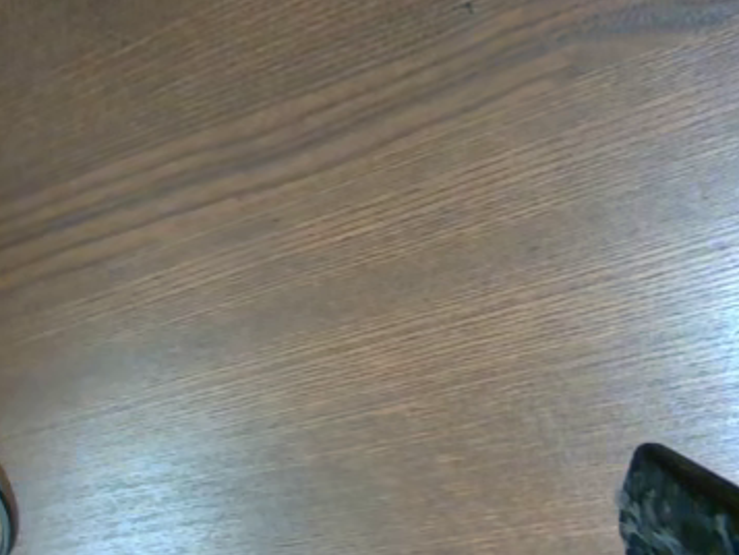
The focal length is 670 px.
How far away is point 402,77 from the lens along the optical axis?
0.763ft

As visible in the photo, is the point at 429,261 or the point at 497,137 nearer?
the point at 497,137

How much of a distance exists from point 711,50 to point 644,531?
17.6 centimetres

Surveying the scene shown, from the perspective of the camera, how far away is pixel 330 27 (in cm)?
22.9

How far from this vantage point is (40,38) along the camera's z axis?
24.2cm

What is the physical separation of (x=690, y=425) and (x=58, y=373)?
0.266 metres

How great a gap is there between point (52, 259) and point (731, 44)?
10.47 inches

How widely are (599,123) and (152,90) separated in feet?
0.528

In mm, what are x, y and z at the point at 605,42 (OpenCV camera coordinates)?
(76, -76, 221)

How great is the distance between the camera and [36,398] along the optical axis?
309 mm

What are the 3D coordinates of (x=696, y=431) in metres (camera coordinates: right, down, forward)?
(0.123, 0.058, 0.270)

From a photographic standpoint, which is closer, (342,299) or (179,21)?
(179,21)

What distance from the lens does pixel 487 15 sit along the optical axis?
22.2cm

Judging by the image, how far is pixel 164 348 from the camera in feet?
0.945

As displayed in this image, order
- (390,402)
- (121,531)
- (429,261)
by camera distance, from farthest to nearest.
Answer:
(121,531) → (390,402) → (429,261)

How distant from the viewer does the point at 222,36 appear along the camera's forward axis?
0.234 meters

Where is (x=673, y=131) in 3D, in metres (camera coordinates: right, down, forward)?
(0.100, -0.048, 0.229)

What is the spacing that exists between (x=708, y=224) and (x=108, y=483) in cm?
28.2

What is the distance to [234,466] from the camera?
1.006ft

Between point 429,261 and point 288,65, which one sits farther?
point 429,261

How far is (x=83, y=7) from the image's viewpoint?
0.774ft

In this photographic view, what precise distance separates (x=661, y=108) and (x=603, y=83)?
20mm

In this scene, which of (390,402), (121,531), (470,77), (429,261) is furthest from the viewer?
(121,531)
